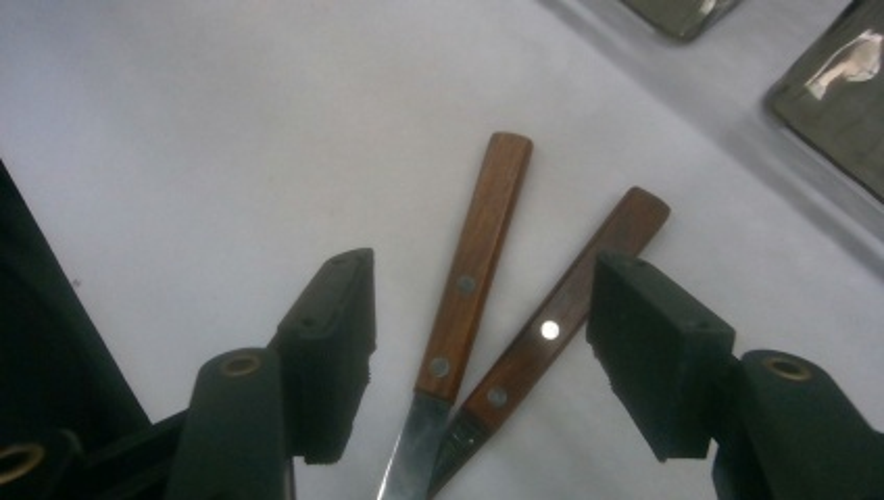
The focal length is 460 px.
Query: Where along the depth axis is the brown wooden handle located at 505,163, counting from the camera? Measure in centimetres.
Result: 16.3 cm.
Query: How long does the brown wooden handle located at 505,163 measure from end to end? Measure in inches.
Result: 3.8 in.
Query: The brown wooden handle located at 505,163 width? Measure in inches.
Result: 0.5 in.
